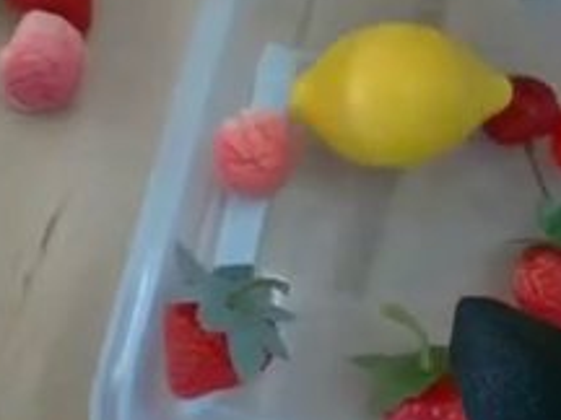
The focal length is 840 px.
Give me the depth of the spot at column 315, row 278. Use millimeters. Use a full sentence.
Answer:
In camera coordinates, the spot at column 315, row 278 has a depth of 271 millimeters.
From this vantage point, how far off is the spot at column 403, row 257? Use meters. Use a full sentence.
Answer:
From where the picture was taken, the spot at column 403, row 257 is about 0.280 meters away.
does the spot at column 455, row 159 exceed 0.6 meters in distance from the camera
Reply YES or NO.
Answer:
NO.
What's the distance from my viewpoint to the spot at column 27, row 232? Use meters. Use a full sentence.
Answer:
The range from the camera to the spot at column 27, row 232 is 0.250 meters.
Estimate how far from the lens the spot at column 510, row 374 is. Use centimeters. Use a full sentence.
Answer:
The camera sees the spot at column 510, row 374 at a depth of 9.9 centimeters.
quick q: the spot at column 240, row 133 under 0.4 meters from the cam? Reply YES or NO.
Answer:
YES.
